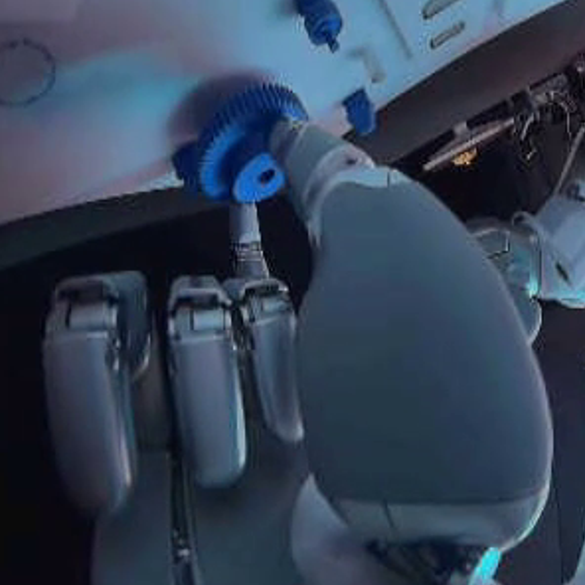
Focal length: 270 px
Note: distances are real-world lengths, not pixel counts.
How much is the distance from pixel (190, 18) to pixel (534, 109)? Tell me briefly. I'd say 1362 millimetres.
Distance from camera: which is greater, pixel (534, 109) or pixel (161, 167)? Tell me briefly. Probably pixel (534, 109).
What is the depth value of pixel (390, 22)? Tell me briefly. Its depth is about 100 millimetres.
